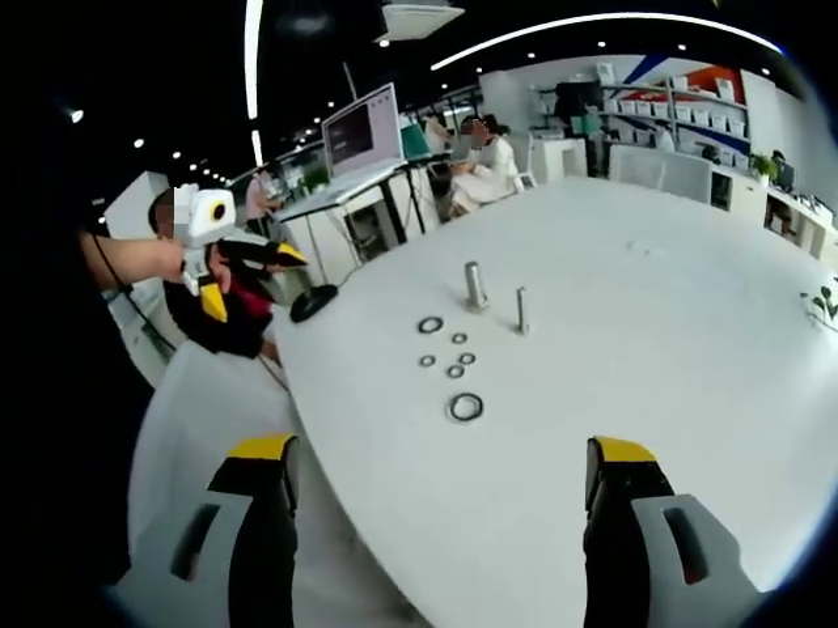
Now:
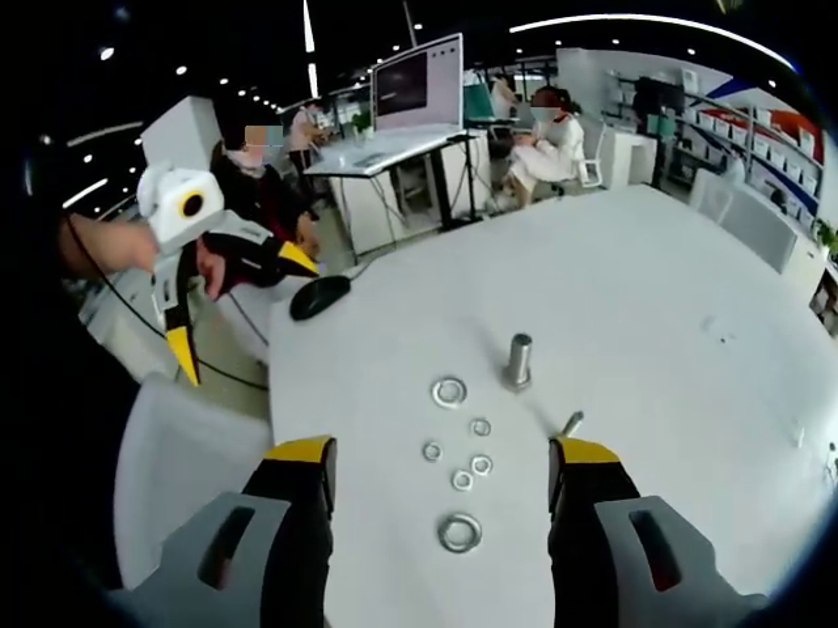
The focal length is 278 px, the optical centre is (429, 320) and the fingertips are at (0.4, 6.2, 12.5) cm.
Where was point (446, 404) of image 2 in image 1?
[430, 333]
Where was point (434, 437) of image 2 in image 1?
[426, 353]
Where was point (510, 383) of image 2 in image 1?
[473, 307]
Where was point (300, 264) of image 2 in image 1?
[296, 258]
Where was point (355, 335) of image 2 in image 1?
[349, 317]
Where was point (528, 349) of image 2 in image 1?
[477, 270]
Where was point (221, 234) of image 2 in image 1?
[232, 241]
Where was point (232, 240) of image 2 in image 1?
[241, 244]
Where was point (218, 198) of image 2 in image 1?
[233, 211]
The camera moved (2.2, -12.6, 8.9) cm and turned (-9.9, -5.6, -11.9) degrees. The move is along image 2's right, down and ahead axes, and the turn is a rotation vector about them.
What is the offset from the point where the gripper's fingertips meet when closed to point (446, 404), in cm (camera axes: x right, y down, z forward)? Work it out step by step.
Same point in image 1: (430, 333)
Lens distortion: small
Without the rotation = (430, 333) rotated by (9.9, 5.6, 11.9) degrees = (460, 288)
Disparity in y = 288 - 404 = -116 px
Pixels from centre = 288 - 320 = -32 px
Depth = (focal length · move down - pixels from centre · move ahead) / disparity = (278 · (-12.6) - (-32) · 8.9) / (-116) = (-3502.8 - (-284.8)) / (-116) = -3218 / (-116) = 27.7 cm
Right of the camera ≈ 1.8 cm
Down from the camera ≈ 8.7 cm
From the fingertips = (right, down, depth) - fingertips = (1.8, 8.7, 27.7) - (0.4, 6.2, 12.5) = (1.4, 2.5, 15.2) cm
Between the fingers? no
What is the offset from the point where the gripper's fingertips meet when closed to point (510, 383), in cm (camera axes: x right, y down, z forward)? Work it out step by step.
Same point in image 1: (473, 307)
Lens distortion: small
Without the rotation = (473, 307) rotated by (9.9, 5.6, 11.9) degrees = (509, 270)
Disparity in y = 270 - 383 = -113 px
Pixels from centre = 270 - 320 = -50 px
Depth = (focal length · move down - pixels from centre · move ahead) / disparity = (278 · (-12.6) - (-50) · 8.9) / (-113) = (-3502.8 - (-445)) / (-113) = -3057.8 / (-113) = 27.1 cm
Right of the camera ≈ 8.2 cm
Down from the camera ≈ 6.5 cm
From the fingertips = (right, down, depth) - fingertips = (8.2, 6.5, 27.1) - (0.4, 6.2, 12.5) = (7.8, 0.3, 14.6) cm
Between the fingers? no
